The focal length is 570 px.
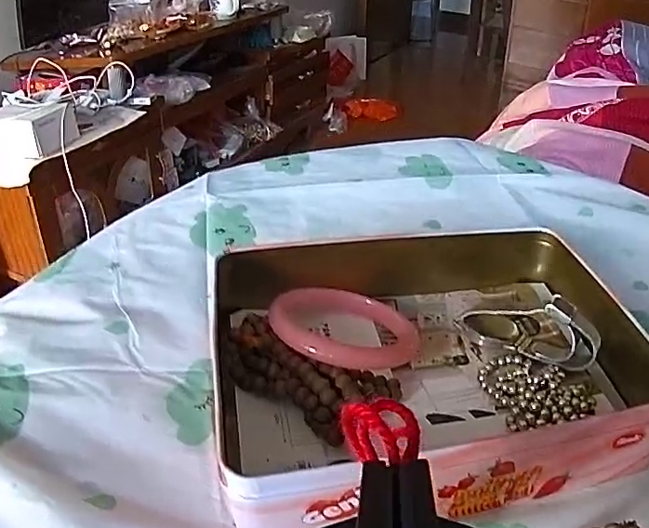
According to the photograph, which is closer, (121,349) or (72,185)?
(121,349)

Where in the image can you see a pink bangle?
(344, 324)

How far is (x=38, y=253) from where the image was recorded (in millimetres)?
1163

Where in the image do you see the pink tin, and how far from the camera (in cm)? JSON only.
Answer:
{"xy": [641, 432], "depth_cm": 20.4}

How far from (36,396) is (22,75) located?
137.5 centimetres

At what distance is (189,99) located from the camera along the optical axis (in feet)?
4.813

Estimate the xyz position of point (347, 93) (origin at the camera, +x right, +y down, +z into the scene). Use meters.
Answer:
(0.097, -0.824, 2.676)

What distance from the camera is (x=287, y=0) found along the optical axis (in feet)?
7.968

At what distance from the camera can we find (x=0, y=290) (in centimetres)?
131.0

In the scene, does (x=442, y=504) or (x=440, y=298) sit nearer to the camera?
(x=442, y=504)

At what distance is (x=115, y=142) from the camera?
1.244 metres

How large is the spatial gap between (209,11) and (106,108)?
46.2 centimetres

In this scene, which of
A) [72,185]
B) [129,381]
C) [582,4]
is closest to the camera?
[129,381]

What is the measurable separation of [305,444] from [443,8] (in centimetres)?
505.4

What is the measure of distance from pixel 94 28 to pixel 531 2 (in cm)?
230.2

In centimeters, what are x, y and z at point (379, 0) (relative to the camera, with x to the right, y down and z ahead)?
(29.8, -161.7, 322.4)

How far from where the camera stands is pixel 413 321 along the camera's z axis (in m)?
0.317

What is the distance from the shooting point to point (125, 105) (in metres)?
1.295

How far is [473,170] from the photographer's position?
476 mm

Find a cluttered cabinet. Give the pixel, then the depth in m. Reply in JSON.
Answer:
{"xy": [159, 98], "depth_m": 1.355}

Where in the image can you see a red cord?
[379,427]
